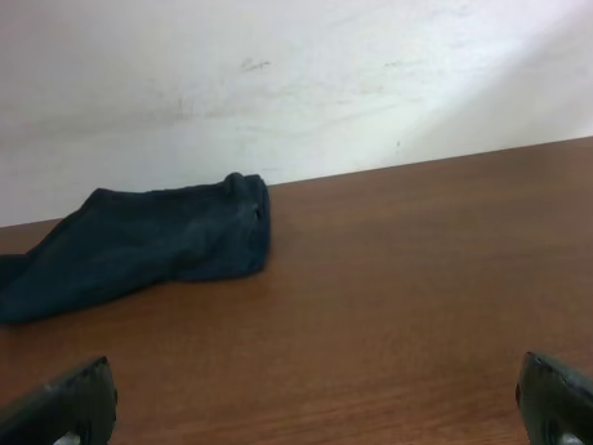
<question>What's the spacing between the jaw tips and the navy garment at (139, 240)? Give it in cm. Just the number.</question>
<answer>42.4</answer>
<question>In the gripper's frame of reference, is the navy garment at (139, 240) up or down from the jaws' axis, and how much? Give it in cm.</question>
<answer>14.5 down</answer>
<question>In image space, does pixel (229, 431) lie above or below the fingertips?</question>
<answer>below</answer>
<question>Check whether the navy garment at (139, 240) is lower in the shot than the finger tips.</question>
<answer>no</answer>
